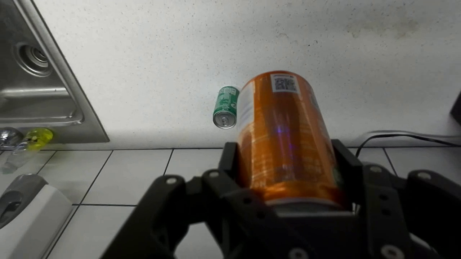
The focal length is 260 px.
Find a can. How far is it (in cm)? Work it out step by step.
Location: (282, 126)
Edges: (238, 143), (328, 135)
Size in pixels = √((328 − 238)² + (143 − 135)²) = 90 px
Actual size ≈ 5.2 cm
Distance = focal length × actual size / size in pixels = 260 × 5.2 / 90 = 15.0 cm
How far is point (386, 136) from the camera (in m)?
0.709
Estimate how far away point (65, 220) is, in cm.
65.4
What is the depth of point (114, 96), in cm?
70.5
